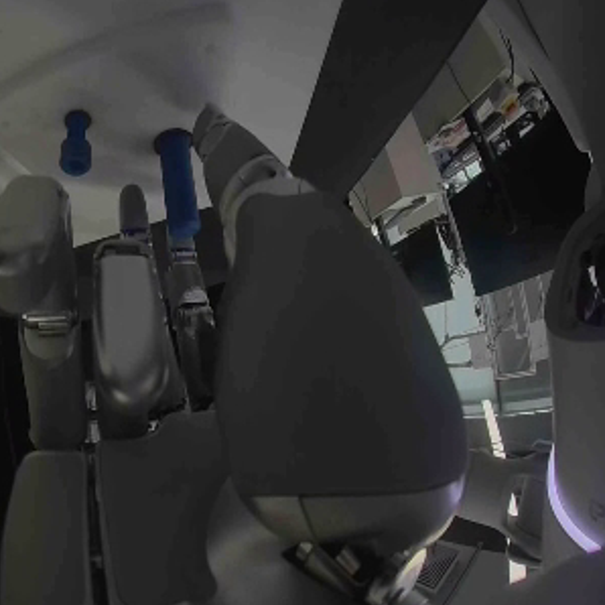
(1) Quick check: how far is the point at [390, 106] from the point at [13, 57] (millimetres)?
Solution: 231 millimetres
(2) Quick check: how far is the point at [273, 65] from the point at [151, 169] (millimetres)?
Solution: 86 millimetres
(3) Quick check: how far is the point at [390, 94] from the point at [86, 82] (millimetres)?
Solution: 190 millimetres
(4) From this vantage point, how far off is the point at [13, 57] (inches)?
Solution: 1.6 inches
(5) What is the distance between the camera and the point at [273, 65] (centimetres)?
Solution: 11.0 centimetres
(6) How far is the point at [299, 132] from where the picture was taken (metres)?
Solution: 0.174 metres
